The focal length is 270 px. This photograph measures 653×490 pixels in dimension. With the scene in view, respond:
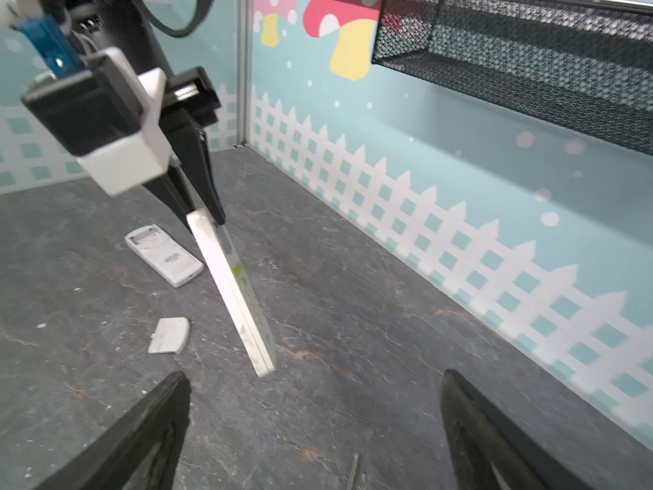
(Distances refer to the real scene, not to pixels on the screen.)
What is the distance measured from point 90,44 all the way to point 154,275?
1.169ft

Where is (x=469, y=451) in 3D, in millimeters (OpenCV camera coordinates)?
(42, 56, 85)

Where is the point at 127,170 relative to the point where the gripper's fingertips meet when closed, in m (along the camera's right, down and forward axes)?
(-0.087, -0.079, 0.027)

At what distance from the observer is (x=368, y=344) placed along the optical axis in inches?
17.27

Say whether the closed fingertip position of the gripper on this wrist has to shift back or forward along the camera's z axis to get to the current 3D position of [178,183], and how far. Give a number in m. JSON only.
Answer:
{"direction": "forward", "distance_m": 0.109}

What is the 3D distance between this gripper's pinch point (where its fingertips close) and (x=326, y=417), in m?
0.30

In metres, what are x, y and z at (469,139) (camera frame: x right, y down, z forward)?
(0.243, -0.169, 0.475)

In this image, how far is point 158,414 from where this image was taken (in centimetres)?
7.9

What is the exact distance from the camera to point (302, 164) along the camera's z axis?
0.77 m

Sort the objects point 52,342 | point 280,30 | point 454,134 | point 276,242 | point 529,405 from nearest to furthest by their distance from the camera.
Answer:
1. point 52,342
2. point 529,405
3. point 454,134
4. point 276,242
5. point 280,30

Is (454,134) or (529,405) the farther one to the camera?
(454,134)

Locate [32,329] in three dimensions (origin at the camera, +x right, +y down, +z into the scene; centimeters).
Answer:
(-38.6, 10.4, 34.7)

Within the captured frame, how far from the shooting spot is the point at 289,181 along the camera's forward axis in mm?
740

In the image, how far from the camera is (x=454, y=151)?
496 millimetres

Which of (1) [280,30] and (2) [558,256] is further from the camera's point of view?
(1) [280,30]

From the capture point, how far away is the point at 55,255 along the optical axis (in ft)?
1.42

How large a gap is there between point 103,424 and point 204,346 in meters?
0.12

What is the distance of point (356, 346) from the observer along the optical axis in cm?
43.1

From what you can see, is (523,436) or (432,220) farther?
(432,220)

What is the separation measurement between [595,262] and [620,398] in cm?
21.4

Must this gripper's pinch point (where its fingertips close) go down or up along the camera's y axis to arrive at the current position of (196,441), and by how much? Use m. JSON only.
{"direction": "down", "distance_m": 0.157}

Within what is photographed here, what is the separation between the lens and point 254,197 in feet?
2.15

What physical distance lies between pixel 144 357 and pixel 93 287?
0.15 meters

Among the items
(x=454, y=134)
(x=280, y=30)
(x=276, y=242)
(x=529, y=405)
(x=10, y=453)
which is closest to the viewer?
(x=10, y=453)

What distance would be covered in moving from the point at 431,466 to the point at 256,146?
850 mm

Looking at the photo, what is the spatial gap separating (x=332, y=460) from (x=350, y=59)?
25.48 inches

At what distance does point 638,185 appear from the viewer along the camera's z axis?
36.7cm
